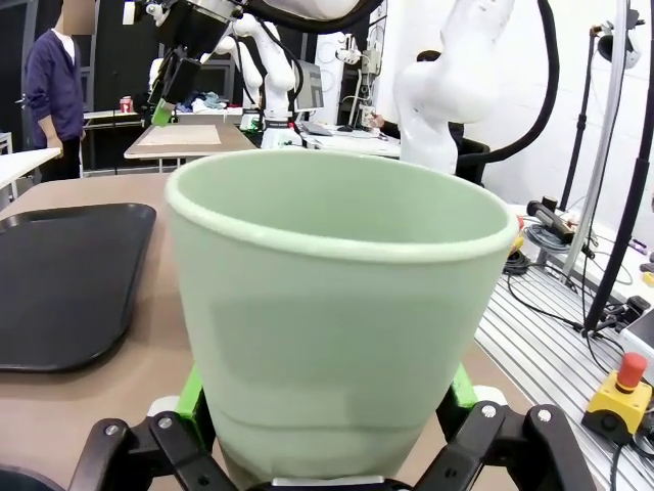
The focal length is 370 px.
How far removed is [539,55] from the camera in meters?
2.33

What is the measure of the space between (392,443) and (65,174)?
2.23 m

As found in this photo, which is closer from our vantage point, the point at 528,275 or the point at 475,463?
the point at 475,463

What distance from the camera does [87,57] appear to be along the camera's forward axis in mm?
3085

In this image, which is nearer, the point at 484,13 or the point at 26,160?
the point at 484,13

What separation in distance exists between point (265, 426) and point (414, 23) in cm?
446.5

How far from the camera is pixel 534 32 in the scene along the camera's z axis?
2.30 metres

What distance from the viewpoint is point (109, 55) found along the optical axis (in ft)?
10.58

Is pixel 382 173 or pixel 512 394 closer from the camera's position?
pixel 382 173

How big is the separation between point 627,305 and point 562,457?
76.4 centimetres

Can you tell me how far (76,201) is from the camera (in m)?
0.52

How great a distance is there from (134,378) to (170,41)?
41.5cm

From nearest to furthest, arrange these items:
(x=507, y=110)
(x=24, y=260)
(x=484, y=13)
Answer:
(x=24, y=260) → (x=484, y=13) → (x=507, y=110)

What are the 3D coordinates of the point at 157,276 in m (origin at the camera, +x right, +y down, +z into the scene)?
(-0.164, 0.024, 0.335)

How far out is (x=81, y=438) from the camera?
0.528 ft

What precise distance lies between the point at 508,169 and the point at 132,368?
3.21m

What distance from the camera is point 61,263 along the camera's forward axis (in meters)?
0.33

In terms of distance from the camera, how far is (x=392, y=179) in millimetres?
119

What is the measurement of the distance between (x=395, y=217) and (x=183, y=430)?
93mm

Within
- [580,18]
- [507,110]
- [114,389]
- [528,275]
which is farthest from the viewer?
[507,110]

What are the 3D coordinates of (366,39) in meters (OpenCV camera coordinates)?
(0.503, -2.676, 4.136)

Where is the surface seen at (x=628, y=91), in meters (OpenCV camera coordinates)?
(1.913, -1.011, 1.605)

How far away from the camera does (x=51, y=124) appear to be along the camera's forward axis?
1439 mm
